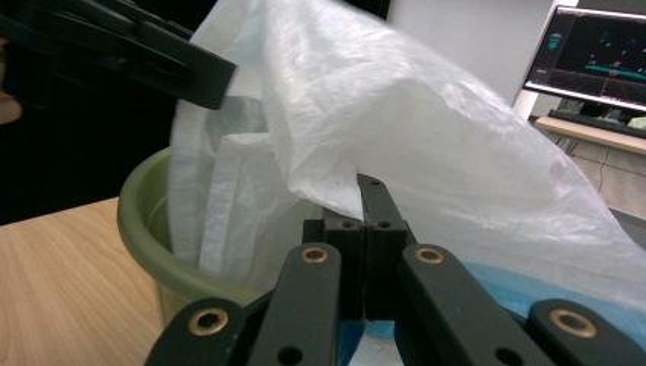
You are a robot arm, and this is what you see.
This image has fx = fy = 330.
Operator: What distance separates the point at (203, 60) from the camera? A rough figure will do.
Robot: Around 0.13 m
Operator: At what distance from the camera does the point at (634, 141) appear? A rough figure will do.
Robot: Around 1.21 m
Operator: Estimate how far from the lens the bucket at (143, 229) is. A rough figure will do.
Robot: Around 0.16 m
